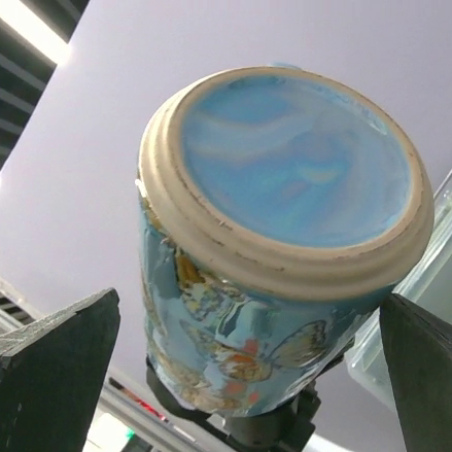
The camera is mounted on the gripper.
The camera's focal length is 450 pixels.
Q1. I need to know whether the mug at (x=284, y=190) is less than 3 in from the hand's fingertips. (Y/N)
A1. Y

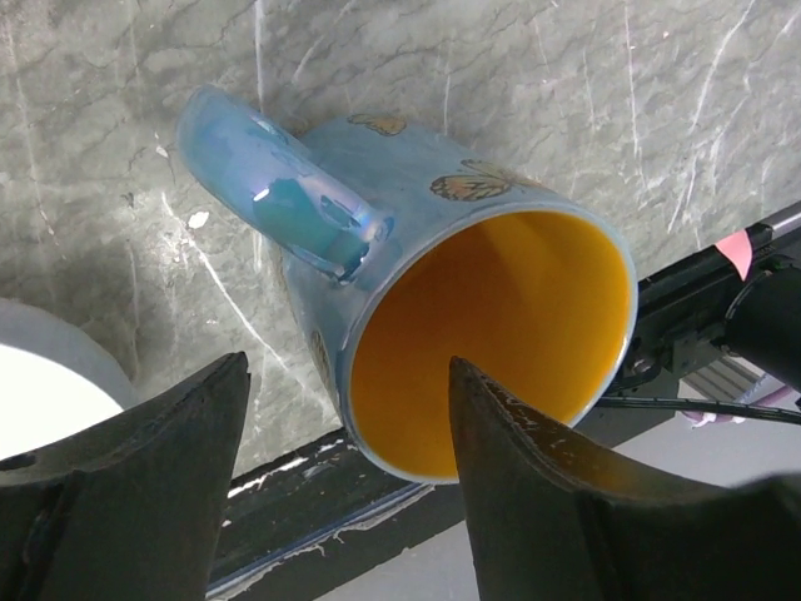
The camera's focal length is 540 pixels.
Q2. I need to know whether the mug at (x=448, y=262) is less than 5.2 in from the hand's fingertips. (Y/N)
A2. Y

